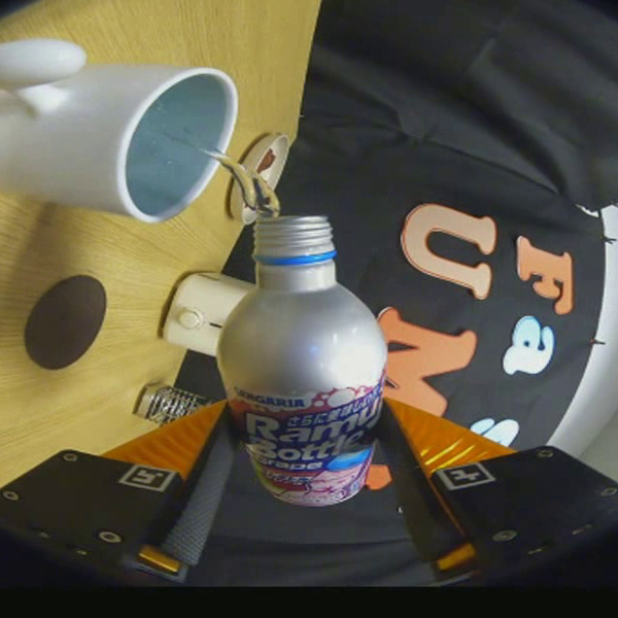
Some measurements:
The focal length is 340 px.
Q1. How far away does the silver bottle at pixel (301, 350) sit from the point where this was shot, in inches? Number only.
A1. 4.0

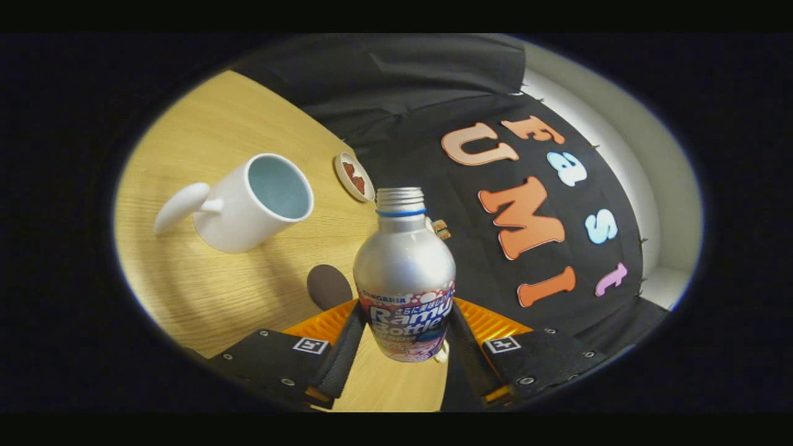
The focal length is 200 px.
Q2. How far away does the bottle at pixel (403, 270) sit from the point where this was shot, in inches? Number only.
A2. 4.0

